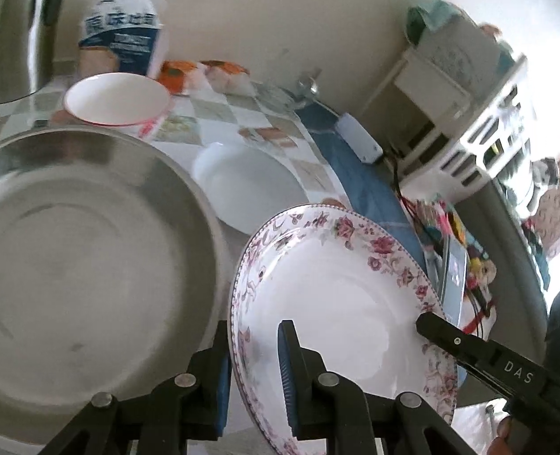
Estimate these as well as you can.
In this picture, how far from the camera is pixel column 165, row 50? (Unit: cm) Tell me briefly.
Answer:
From the viewpoint of this photo, pixel column 165, row 50 is 31.5 centimetres away.
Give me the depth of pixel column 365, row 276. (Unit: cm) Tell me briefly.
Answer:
Looking through the camera, pixel column 365, row 276 is about 19.6 centimetres away.
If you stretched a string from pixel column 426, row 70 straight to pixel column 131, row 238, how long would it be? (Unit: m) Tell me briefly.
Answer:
The estimated distance from pixel column 131, row 238 to pixel column 426, row 70 is 0.685 metres.
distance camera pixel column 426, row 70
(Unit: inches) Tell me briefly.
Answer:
Seen from the camera, pixel column 426, row 70 lies at a depth of 19.8 inches.
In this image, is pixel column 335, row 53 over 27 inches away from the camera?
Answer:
No.
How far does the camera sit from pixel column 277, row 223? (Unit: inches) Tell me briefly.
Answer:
The depth of pixel column 277, row 223 is 5.9 inches.
